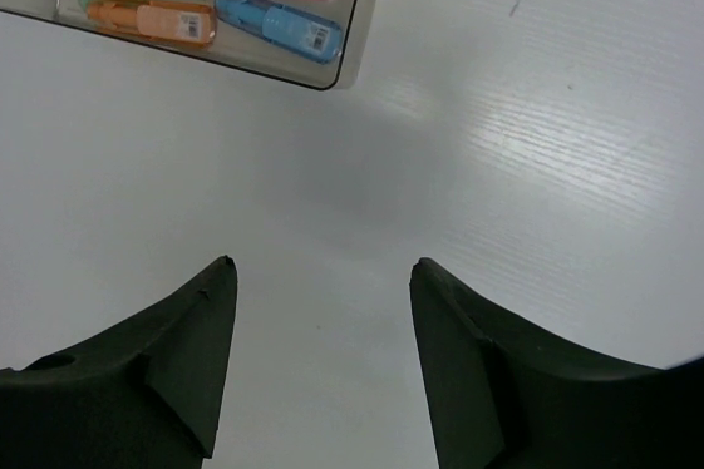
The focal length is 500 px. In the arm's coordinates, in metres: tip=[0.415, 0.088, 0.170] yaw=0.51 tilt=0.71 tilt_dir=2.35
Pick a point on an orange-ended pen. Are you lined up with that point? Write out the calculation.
Orange-ended pen: pixel (149, 19)
Where the gripper would land if lowered vertically: (388, 179)
Offset right in the picture ≈ -0.153 m
Offset up in the picture ≈ 0.104 m
Picture right, in the arm's axes = (cos(yaw), sin(yaw)) = (cos(0.51), sin(0.51)) = (0.873, 0.488)
Picture up, in the arm's axes = (-sin(yaw), cos(yaw)) = (-0.488, 0.873)
Move = offset right * picture right + offset up * picture up = -0.153 * (0.873, 0.488) + 0.104 * (-0.488, 0.873) = (-0.184, 0.016) m
Goal = tip + move = (0.415, 0.088) + (-0.184, 0.016) = (0.231, 0.104) m
Distance to move = sqrt((-0.184)^2 + 0.016^2) = 0.185 m
Lined up (within 0.02 m)? 0.185 >= 0.02, so no
